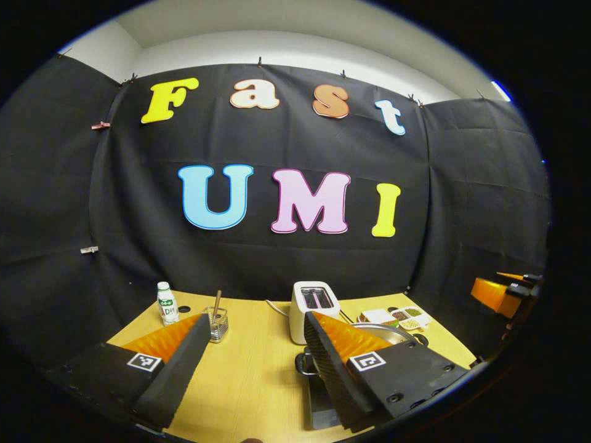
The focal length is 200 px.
which is nearer, the table near (245, 375) or pixel (404, 325)
Return JSON.
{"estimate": "table near (245, 375)"}

How far back from the lens is pixel (309, 235)? Give it in inches. Return JSON.
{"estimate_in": 34.6}

is the camera less than 50 inches away from pixel (393, 141)
Return JSON.
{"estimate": true}

How far into the scene is pixel (122, 141), counting from the camera? Give it in inches. Return JSON.
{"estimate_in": 26.3}

